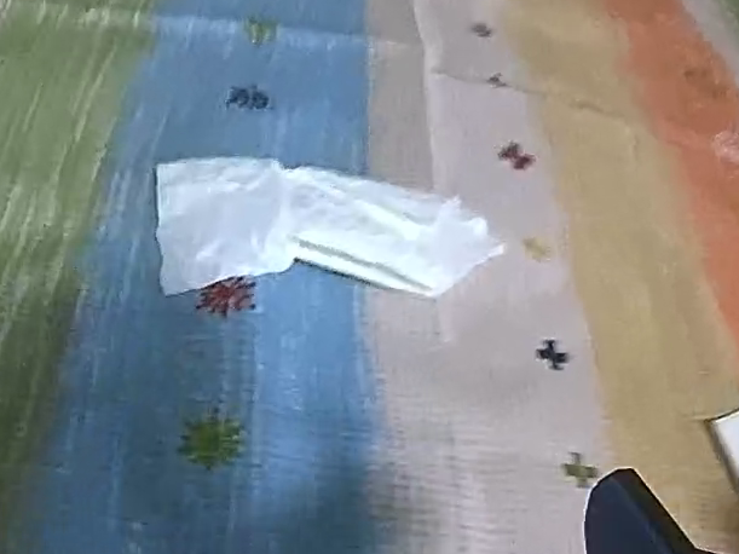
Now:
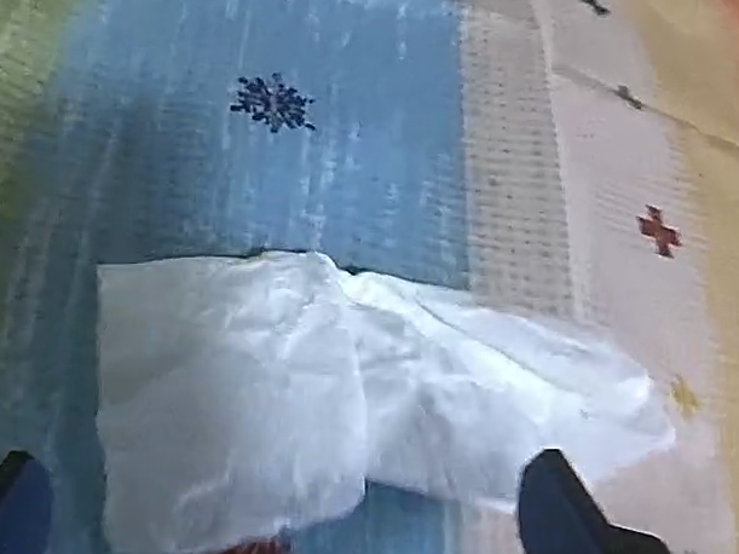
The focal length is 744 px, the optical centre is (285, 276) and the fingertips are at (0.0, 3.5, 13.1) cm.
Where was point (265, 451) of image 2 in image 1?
[236, 230]
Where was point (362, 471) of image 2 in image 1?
[291, 245]
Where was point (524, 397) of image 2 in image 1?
[393, 223]
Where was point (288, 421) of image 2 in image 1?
[250, 220]
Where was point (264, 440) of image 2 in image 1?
[235, 225]
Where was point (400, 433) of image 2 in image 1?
[312, 230]
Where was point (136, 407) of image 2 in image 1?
[174, 219]
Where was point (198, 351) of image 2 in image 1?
[204, 192]
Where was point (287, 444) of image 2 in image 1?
[249, 230]
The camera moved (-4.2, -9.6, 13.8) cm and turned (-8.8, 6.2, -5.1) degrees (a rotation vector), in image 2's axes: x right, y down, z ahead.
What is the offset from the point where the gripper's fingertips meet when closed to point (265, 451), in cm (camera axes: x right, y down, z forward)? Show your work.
In image 1: (236, 230)
Lens distortion: small
Without the rotation = (236, 230) rotated by (8.8, -6.2, 5.1) degrees = (162, 104)
Disparity in y = 104 - 451 = -347 px
Pixels from centre = 104 - 276 = -172 px
Depth = (focal length * move down - pixels from centre * move ahead) / disparity = (744 * (-9.6) - (-172) * 13.8) / (-347) = (-7142.4 - (-2373.6)) / (-347) = -4768.8 / (-347) = 13.7 cm
Right of the camera = (x - centre x) * depth / focal length = (265 - 285) * 13.7 / 744 = -0.4 cm
Down from the camera = (y - centre y) * depth / focal length = (451 - 276) * 13.7 / 744 = 3.2 cm
From the fingertips = (right, down, depth) - fingertips = (-0.4, 3.2, 13.7) - (0.0, 3.5, 13.1) = (-0.4, -0.3, 0.6) cm
Between the fingers? maybe
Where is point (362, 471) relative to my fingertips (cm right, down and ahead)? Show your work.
In image 1: (291, 245)
Lens distortion: small
Without the rotation = (291, 245) rotated by (8.8, -6.2, 5.1) degrees = (218, 126)
Disparity in y = 126 - 471 = -345 px
Pixels from centre = 126 - 276 = -150 px
Depth = (focal length * move down - pixels from centre * move ahead) / disparity = (744 * (-9.6) - (-150) * 13.8) / (-345) = (-7142.4 - (-2070)) / (-345) = -5072.4 / (-345) = 14.7 cm
Right of the camera = (x - centre x) * depth / focal length = (362 - 285) * 14.7 / 744 = 1.5 cm
Down from the camera = (y - centre y) * depth / focal length = (471 - 276) * 14.7 / 744 = 3.9 cm
From the fingertips = (right, down, depth) - fingertips = (1.5, 3.9, 14.7) - (0.0, 3.5, 13.1) = (1.5, 0.4, 1.6) cm
Between the fingers? maybe
